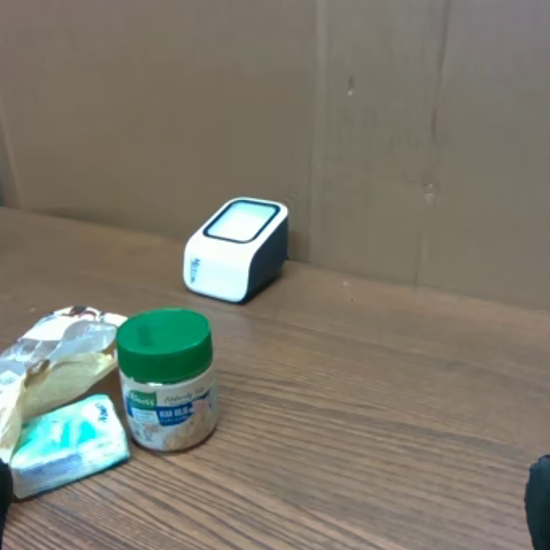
Prompt: If this photo were rotated 360 degrees, which side would the jar be on, right or left?
Response: Left

Prompt: Which way should the jar slide to get closer to the centre of the photo, right or left?
Response: Right

